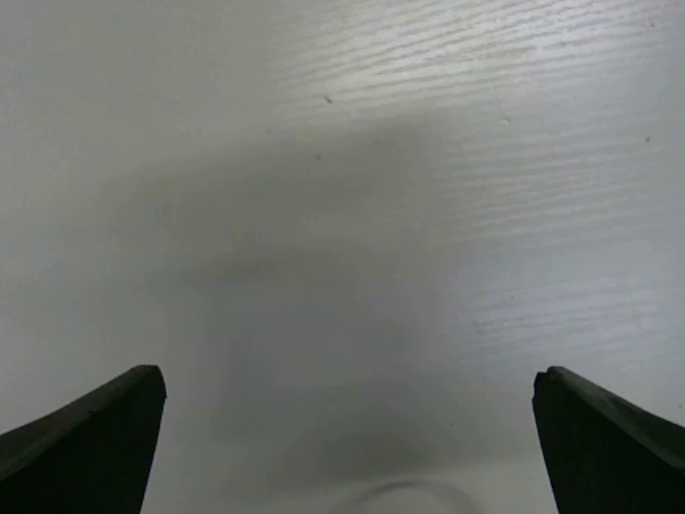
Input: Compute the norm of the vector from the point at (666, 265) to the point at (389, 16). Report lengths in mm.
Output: about 135 millimetres
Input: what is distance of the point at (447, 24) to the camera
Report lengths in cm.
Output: about 21.6 centimetres
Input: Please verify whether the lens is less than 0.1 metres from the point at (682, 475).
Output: yes
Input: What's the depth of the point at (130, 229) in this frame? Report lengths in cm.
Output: about 24.0 centimetres
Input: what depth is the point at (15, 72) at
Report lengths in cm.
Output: about 23.1 centimetres
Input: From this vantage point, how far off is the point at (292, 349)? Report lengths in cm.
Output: about 24.5 centimetres
